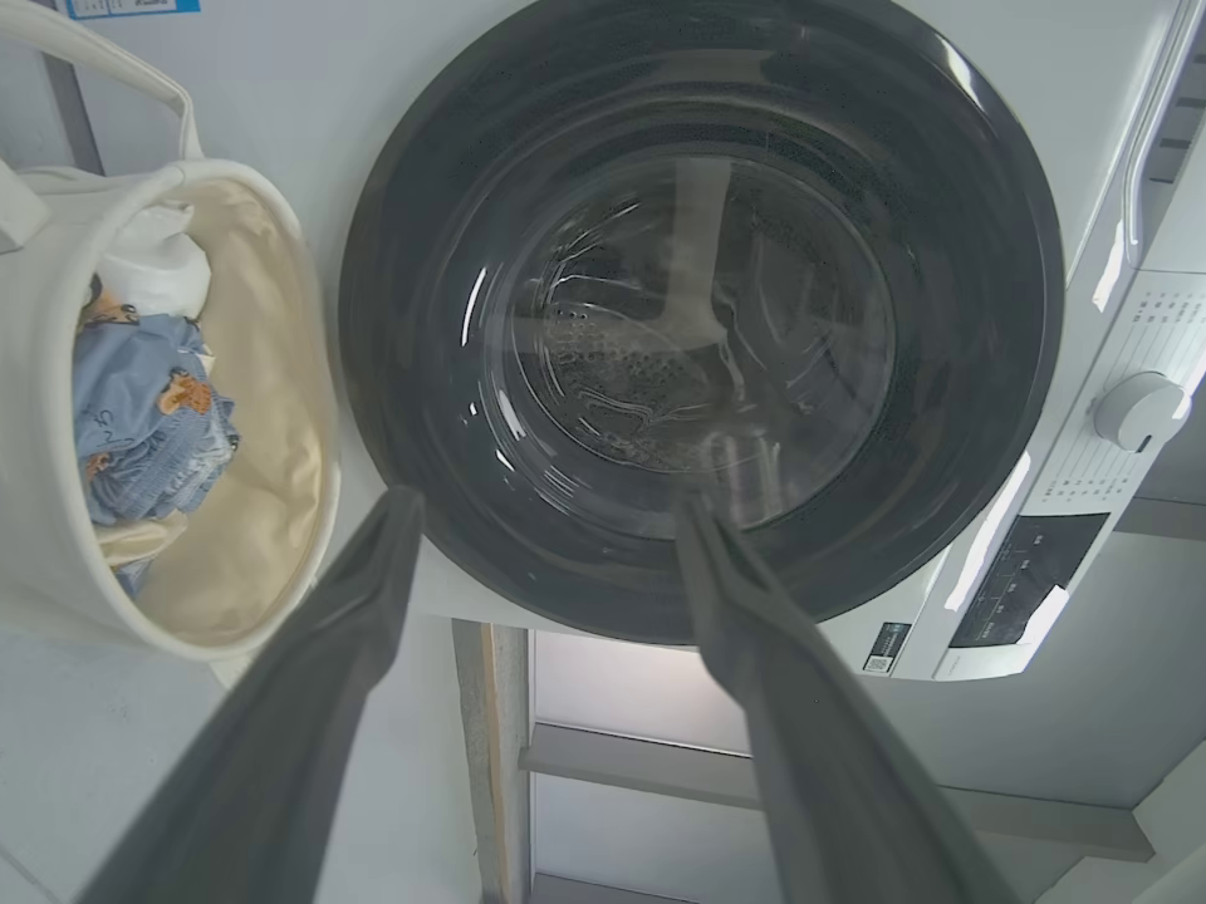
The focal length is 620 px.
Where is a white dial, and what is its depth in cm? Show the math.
Pixel: (1141, 412)
Endpoints: (1113, 441), (1172, 382)
Span in pixels = √((1172 − 1113)² + (441 − 382)²) = 83 px
Physical span ≈ 5.4 cm
Depth = focal length × physical span / span in pixels = 620 × 5.4 / 83 = 40.3 cm
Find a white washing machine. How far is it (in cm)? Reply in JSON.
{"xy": [1147, 108], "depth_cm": 32.6}
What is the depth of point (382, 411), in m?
0.475
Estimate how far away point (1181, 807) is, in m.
2.057
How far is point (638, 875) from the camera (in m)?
2.390
